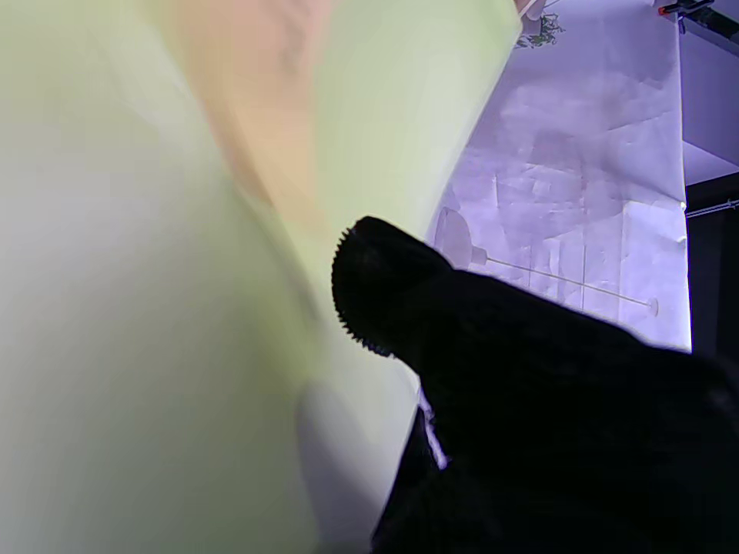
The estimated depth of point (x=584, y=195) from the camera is 847mm.
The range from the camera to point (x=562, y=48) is 982mm.
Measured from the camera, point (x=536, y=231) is 792mm away.
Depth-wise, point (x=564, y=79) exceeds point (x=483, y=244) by 191mm.
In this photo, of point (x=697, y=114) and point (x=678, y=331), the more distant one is point (x=697, y=114).
